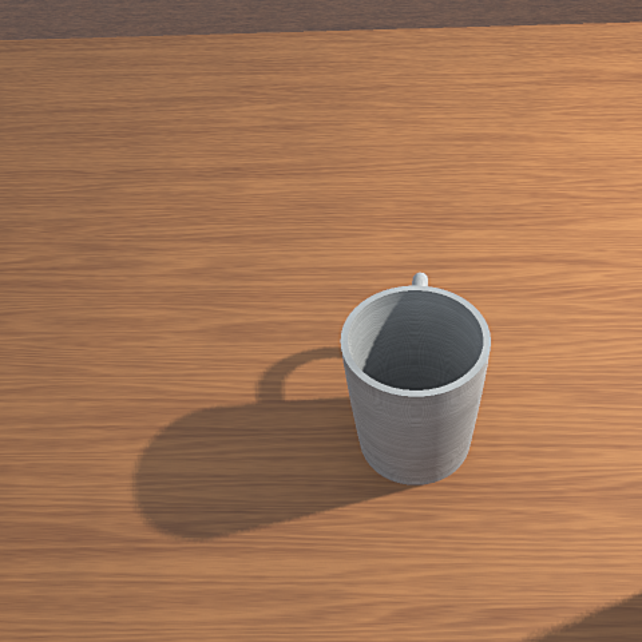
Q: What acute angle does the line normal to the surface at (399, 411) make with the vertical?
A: about 88°
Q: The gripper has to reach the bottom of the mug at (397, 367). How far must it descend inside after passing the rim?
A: about 8.7 centimetres
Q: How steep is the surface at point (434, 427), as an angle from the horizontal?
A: about 87°
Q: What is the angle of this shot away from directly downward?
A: about 44°
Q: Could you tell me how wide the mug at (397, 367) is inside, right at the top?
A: about 7.4 centimetres
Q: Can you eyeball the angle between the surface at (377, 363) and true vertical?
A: about 3°
